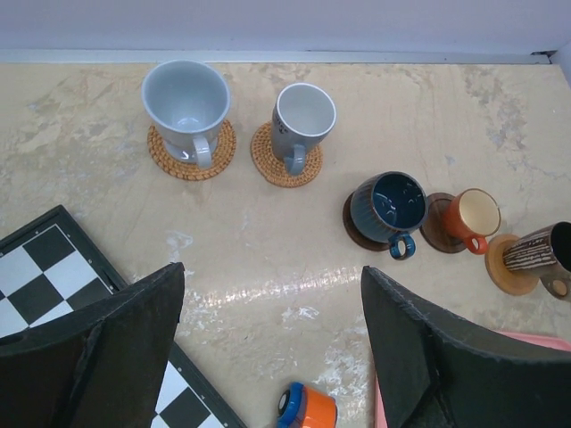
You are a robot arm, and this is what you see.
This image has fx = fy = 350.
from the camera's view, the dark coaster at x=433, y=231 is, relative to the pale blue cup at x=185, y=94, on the right.
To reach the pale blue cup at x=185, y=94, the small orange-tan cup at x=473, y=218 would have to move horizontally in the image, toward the left.
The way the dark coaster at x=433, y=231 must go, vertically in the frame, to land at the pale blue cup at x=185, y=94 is up.
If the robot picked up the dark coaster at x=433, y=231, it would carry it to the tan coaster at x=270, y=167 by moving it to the left in the frame.
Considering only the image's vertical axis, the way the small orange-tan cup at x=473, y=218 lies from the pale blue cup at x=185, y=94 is down.
